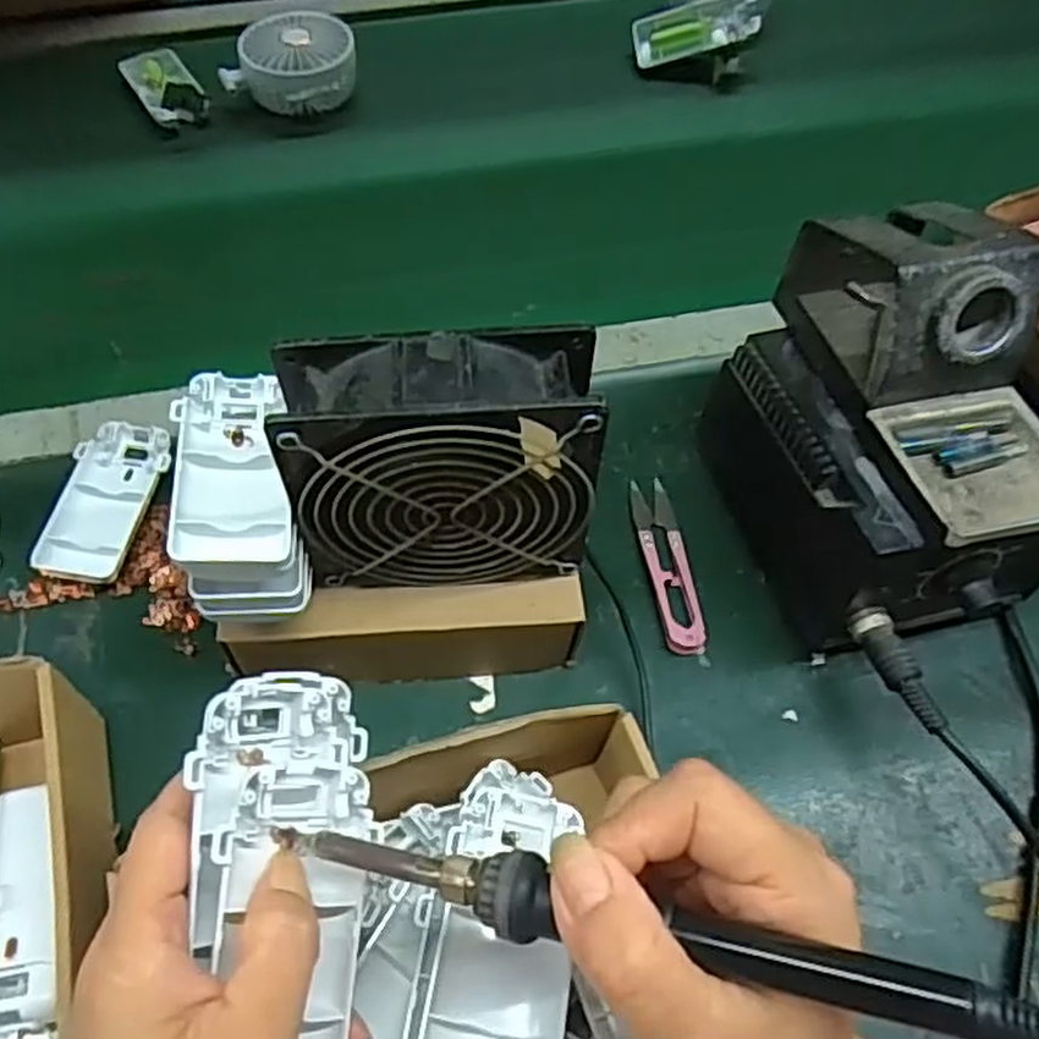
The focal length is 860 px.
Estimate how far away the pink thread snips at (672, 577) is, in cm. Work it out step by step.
Opposite edges: (653, 480), (700, 655)
Physical size ≈ 9.5 cm
Size in pixels = √((700 − 653)² + (655 − 480)²) = 181 px
Distance = focal length × physical size / size in pixels = 860 × 9.5 / 181 = 45.1 cm
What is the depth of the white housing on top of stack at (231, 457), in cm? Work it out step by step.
Opposite edges: (231, 376), (231, 564)
Physical size ≈ 7.8 cm
Size in pixels = 564 − 376 = 188 px
Distance = focal length × physical size / size in pixels = 860 × 7.8 / 188 = 35.7 cm
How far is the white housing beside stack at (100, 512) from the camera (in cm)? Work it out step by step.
Opposite edges: (138, 424), (63, 579)
Physical size ≈ 9.3 cm
Size in pixels = √((138 − 63)² + (579 − 424)²) = 172 px
Distance = focal length × physical size / size in pixels = 860 × 9.3 / 172 = 46.5 cm
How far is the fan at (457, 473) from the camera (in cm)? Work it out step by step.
Opposite edges: (267, 434), (606, 434)
Physical size ≈ 13.7 cm
Size in pixels = 606 − 267 = 339 px
Distance = focal length × physical size / size in pixels = 860 × 13.7 / 339 = 34.8 cm
